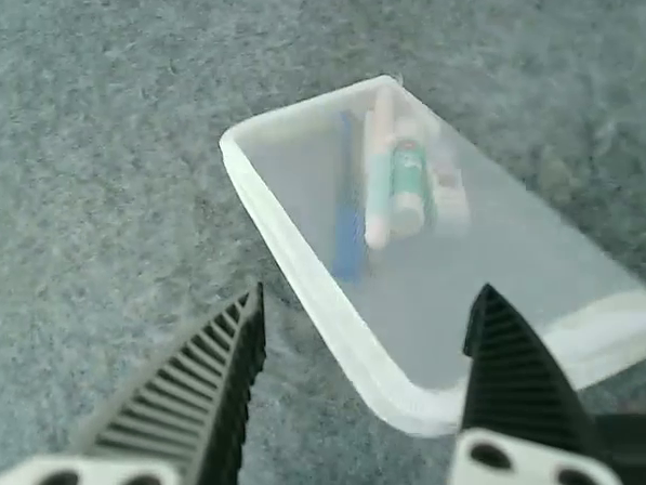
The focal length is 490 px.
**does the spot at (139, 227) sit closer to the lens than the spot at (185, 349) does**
no

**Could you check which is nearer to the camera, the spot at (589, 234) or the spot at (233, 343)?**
the spot at (233, 343)

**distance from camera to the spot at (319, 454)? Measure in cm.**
roughly 28.1 cm

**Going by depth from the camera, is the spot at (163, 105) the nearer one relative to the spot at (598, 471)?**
no

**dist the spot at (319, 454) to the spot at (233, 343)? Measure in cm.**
roughly 20.0 cm

